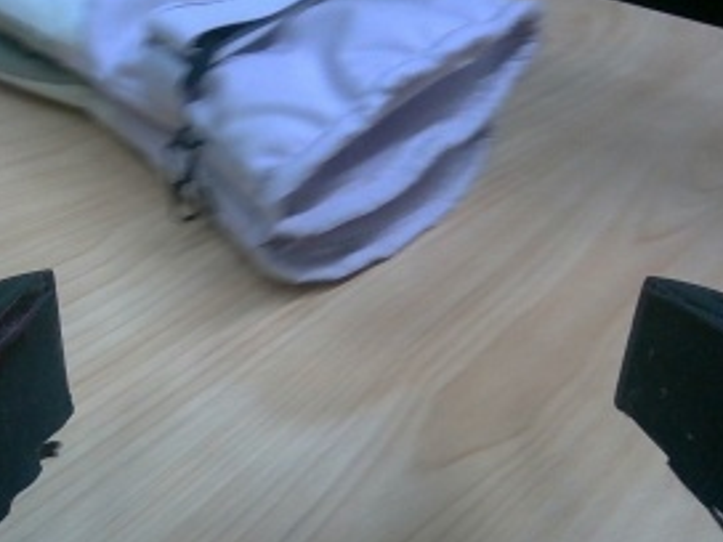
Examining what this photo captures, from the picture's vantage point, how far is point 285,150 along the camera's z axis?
15.4 cm

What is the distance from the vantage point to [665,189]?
0.810 feet

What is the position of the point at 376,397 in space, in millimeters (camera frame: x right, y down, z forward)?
(3, 34, 157)

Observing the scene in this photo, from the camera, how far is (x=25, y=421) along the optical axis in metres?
0.072

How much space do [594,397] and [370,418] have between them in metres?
0.062

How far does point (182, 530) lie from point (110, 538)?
0.016m

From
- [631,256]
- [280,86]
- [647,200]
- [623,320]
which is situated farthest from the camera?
[647,200]

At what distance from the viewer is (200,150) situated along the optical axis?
168mm

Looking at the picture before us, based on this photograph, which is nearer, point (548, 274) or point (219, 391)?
point (219, 391)

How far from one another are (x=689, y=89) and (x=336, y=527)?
297 mm

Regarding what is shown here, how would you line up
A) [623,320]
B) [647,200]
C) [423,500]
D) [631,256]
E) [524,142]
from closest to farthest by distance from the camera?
1. [423,500]
2. [623,320]
3. [631,256]
4. [647,200]
5. [524,142]

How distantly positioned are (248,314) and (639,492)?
0.112m

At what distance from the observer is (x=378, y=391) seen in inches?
6.26

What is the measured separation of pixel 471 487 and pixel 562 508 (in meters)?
0.021

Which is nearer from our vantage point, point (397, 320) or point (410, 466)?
point (410, 466)

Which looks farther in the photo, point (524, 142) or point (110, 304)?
point (524, 142)

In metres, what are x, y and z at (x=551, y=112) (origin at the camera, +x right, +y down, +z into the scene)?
(0.089, -0.076, 0.290)

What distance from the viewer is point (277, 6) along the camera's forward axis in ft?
0.585

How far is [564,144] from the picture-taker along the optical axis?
0.878ft

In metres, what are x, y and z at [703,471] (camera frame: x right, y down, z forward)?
(0.045, 0.027, 0.082)

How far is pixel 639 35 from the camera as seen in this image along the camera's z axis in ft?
1.219

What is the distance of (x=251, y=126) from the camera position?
156mm

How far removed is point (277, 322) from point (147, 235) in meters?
0.063
